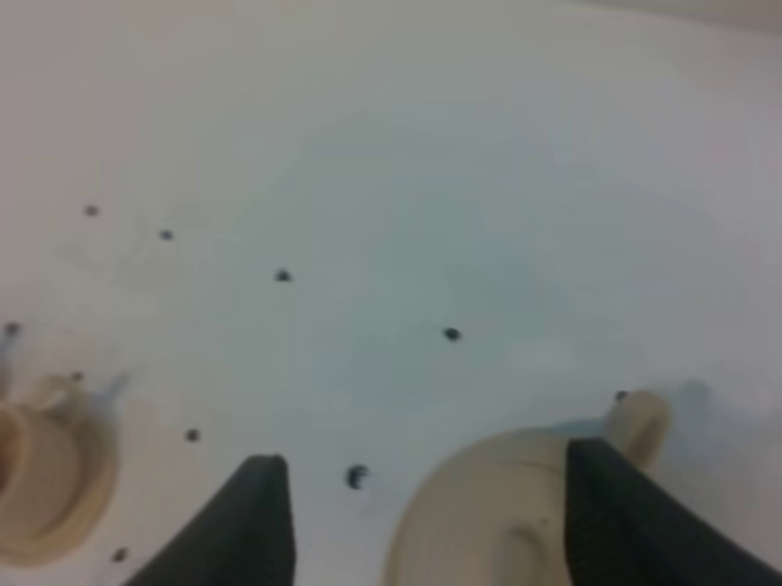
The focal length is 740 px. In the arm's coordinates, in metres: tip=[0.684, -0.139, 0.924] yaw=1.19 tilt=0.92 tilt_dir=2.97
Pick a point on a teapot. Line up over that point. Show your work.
Teapot: pixel (489, 524)
Where the gripper would land: (489, 572)
Error right in the image ≈ 0.001 m
Error up in the image ≈ 0.013 m
Image right, in the arm's axes = (cos(yaw), sin(yaw)) = (cos(1.19), sin(1.19)) = (0.372, 0.928)
Image up, in the arm's axes = (-sin(yaw), cos(yaw)) = (-0.928, 0.372)
Move = error right · image right + error up · image up = 0.001 · (0.372, 0.928) + 0.013 · (-0.928, 0.372) = (-0.012, 0.006) m
New position = tip + move = (0.684, -0.139) + (-0.012, 0.006) = (0.672, -0.133) m
Length of the move = √((-0.012)² + 0.006²) = 0.013 m
Lined up before the move (within 0.02 m)? 0.013 < 0.02, so yes
